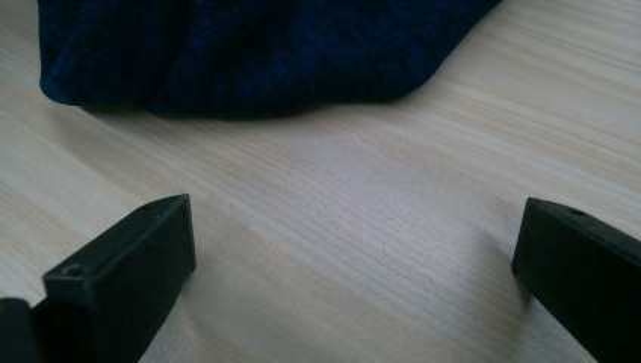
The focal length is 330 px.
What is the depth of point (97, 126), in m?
0.122
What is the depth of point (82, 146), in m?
0.118
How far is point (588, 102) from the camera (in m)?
0.126
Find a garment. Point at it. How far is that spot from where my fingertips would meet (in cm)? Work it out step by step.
Where the fingertips would meet: at (346, 200), depth: about 11.2 cm
Garment: at (250, 52), depth: about 11.8 cm
Forward = object depth - fingertip depth = 11.8 - 11.2 = 0.6 cm
Right of the fingertips: about -3.4 cm
Down from the fingertips: about -5.3 cm
Distance = sqrt(forward^2 + right^2 + down^2) = sqrt(0.6^2 + (-3.4)^2 + (-5.3)^2) = 6.3 cm
